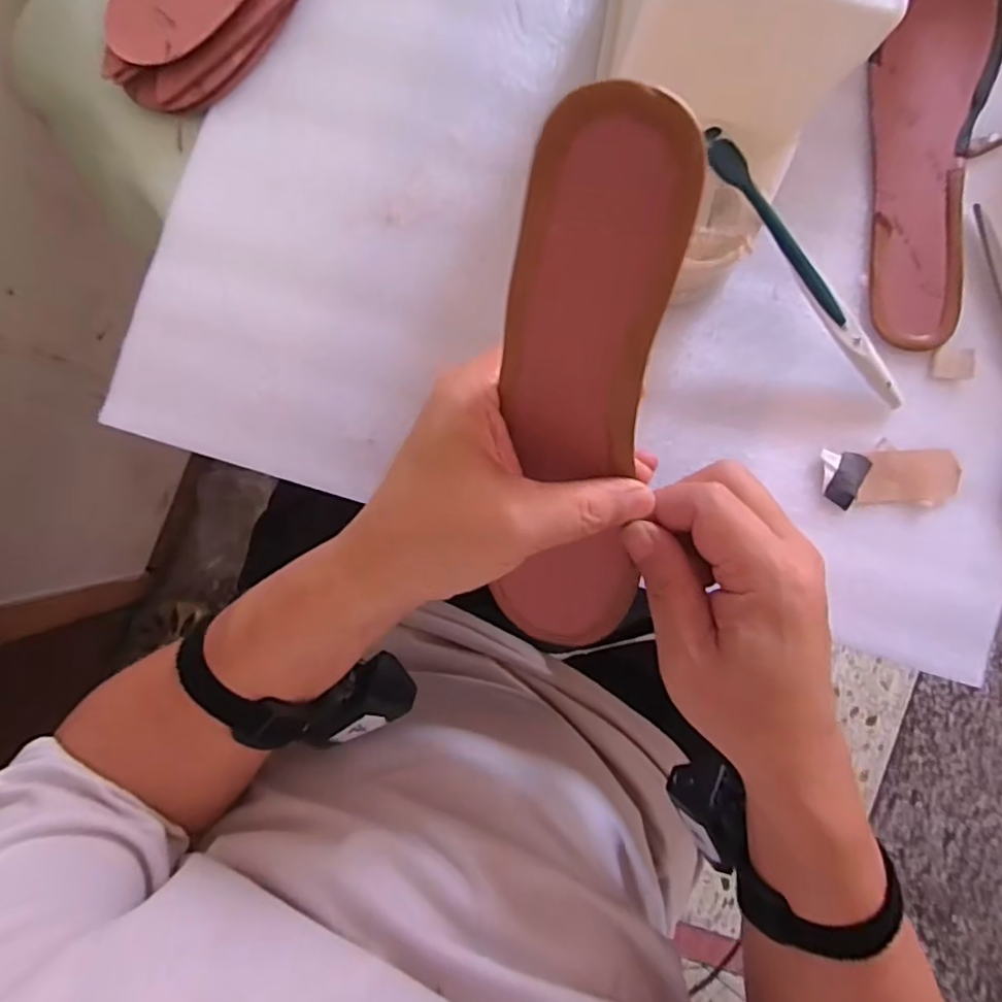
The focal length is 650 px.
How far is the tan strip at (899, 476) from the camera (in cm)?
36.8
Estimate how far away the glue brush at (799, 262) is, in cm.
33.3
